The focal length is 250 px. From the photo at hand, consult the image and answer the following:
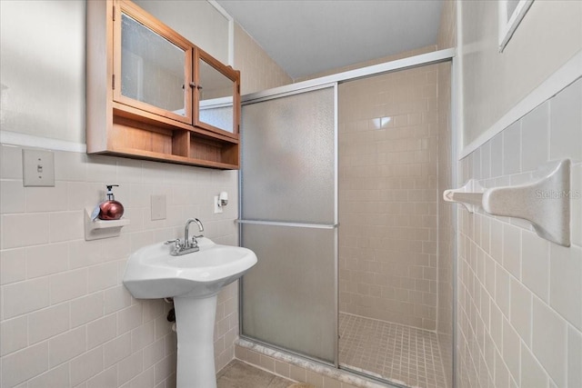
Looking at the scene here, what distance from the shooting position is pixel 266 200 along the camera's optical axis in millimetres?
1788

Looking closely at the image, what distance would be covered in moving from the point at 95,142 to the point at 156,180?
0.36m

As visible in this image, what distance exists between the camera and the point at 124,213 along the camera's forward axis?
3.87 feet

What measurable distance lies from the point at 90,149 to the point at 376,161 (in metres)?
2.20

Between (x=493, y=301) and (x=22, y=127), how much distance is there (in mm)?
1627

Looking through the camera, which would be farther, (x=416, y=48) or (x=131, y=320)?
(x=416, y=48)

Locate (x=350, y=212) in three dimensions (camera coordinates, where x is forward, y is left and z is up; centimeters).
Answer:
(256, -62, -19)

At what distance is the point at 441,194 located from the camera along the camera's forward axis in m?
2.06

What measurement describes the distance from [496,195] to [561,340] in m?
0.24

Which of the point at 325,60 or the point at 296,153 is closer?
the point at 296,153

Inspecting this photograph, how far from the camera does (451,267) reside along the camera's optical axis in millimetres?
1437

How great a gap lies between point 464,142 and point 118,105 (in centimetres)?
151

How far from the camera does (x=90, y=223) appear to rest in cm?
103

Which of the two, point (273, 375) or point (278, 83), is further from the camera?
point (278, 83)

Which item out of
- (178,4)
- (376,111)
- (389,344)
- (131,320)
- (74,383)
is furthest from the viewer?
(376,111)

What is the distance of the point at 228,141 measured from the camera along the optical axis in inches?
63.0

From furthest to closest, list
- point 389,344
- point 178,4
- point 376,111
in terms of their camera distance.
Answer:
point 376,111
point 389,344
point 178,4

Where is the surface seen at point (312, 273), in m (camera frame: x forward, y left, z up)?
(1.61, -0.14, -0.52)

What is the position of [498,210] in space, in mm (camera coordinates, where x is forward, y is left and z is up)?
(369, -310, -24)

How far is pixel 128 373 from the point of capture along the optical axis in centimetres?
121

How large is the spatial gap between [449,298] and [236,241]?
1485 millimetres

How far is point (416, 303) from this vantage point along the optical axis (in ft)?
7.47

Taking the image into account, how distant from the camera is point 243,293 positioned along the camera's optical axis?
1.90 m
